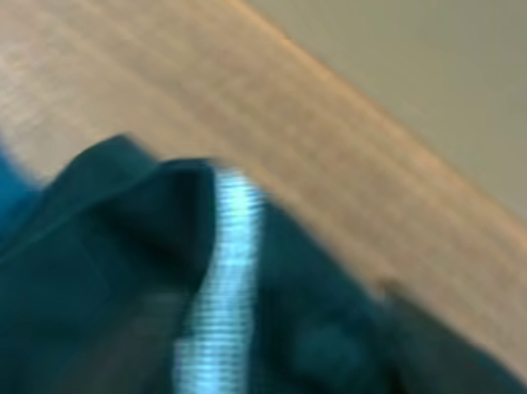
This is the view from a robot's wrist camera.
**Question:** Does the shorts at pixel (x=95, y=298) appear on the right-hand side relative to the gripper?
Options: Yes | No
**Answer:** No

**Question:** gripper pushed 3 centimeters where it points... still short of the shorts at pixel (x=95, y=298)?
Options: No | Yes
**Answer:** Yes

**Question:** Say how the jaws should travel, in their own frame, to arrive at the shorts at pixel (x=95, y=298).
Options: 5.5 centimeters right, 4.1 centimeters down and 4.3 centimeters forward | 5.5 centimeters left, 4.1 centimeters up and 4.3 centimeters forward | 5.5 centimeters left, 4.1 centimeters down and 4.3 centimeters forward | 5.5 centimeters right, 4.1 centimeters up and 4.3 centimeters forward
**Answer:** 5.5 centimeters left, 4.1 centimeters down and 4.3 centimeters forward

